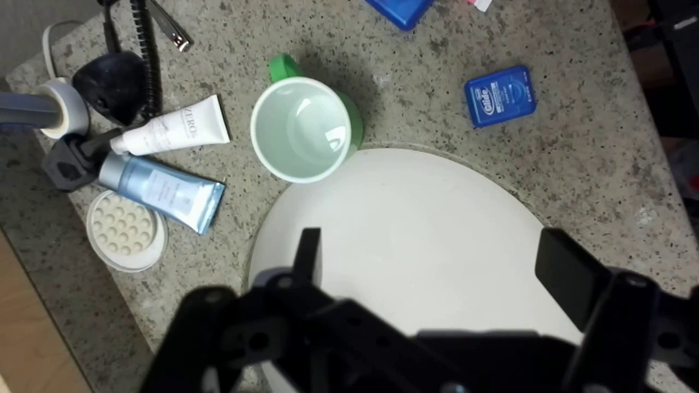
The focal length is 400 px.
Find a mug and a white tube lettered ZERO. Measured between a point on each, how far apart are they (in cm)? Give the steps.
Mug: pixel (307, 127), depth ≈ 35.3 cm
White tube lettered ZERO: pixel (190, 127), depth ≈ 37.8 cm
Gap across the image ≈ 11.3 cm
Depth gap = 37.8 − 35.3 = 2.5 cm
Total distance = √(gap across the image² + depth gap²) = √(11.3² + 2.5²) = 11.6 cm
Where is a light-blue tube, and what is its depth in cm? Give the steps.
Pixel: (183, 195)
Edge pixels: (105, 160), (215, 211)
Size in pixels = √((215 − 105)² + (211 − 160)²) = 121 px
True size ≈ 12.0 cm
Depth = focal length × true size / size in pixels = 400 × 12.0 / 121 = 39.7 cm
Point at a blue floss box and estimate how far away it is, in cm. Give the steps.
Pixel: (501, 101)
Edge pixels: (493, 73), (507, 120)
Size in pixels = √((507 − 493)² + (120 − 73)²) = 49 px
True size ≈ 4.0 cm
Depth = focal length × true size / size in pixels = 400 × 4.0 / 49 = 32.7 cm
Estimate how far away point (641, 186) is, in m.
0.339
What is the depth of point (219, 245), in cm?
42.0
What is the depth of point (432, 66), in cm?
35.0
